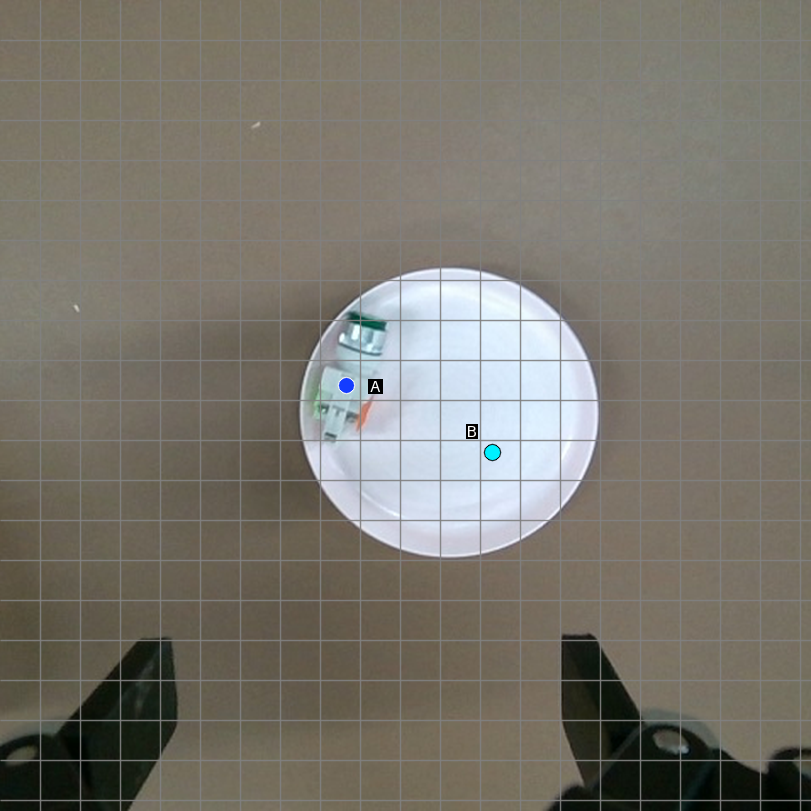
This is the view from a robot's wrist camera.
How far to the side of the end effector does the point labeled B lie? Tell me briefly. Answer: Maybe 2.6 inches right.
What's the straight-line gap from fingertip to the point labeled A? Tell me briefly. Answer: My estimate: 9.4 inches.
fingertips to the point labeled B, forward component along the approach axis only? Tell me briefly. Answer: Looks like 10.3 inches.
